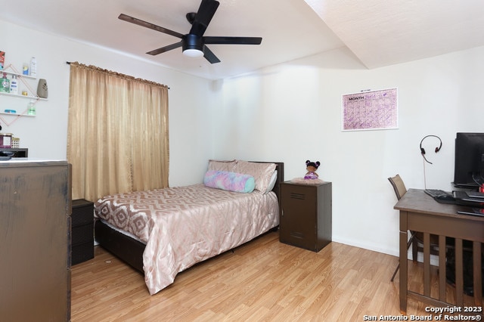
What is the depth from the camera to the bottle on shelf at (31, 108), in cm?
260.9
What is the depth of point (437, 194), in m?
2.238
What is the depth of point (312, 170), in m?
3.258
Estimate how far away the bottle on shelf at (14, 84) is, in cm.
249.6
